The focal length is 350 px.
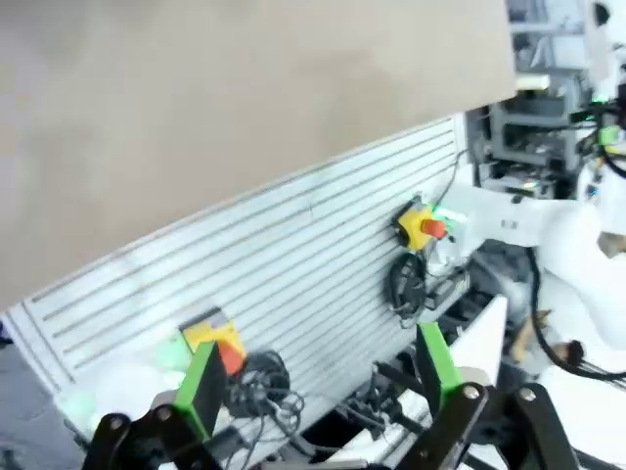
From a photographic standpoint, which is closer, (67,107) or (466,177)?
(67,107)

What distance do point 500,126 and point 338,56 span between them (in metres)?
2.369

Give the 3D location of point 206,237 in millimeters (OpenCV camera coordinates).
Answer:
(-163, -4, 522)

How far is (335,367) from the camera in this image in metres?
0.776

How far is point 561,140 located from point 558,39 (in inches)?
73.57

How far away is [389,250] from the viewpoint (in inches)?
31.21

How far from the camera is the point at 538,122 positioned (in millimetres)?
1987

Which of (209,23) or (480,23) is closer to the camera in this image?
(209,23)

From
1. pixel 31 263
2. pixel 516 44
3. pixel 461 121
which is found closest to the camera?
pixel 31 263

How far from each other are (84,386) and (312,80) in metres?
0.534

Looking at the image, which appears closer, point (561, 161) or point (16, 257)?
point (16, 257)

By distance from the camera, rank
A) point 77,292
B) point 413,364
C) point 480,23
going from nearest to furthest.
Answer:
point 77,292 → point 480,23 → point 413,364

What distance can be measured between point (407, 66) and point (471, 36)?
0.243 m

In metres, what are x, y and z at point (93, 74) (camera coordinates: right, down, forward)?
(-0.202, -0.151, 0.256)

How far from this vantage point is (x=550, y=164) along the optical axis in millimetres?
2130

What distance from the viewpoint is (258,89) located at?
364mm

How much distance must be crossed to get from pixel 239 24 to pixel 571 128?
2231 millimetres

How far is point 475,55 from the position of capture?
23.94 inches

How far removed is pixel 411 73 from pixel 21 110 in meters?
0.520

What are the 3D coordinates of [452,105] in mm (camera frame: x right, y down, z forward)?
(252, -248, 590)

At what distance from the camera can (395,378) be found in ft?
2.034

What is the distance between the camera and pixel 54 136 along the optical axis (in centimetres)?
24.9

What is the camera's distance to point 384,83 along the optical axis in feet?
1.557
